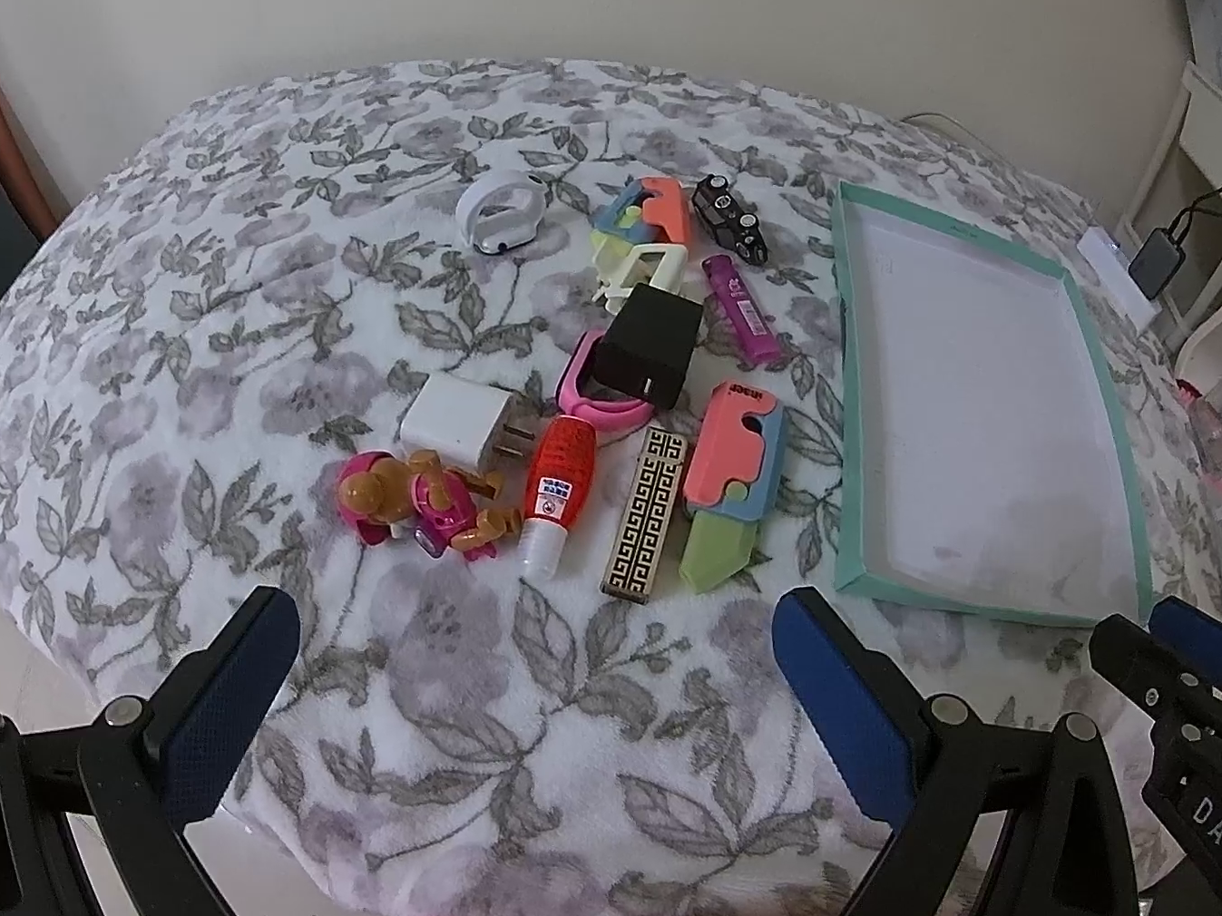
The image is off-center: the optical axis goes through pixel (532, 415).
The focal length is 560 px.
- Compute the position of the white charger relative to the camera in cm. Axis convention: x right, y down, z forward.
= -3.6, -0.5, 25.8
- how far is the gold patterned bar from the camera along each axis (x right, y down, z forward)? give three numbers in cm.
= 4.9, 3.8, 23.7
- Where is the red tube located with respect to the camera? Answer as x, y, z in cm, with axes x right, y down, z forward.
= 1.2, 2.6, 24.2
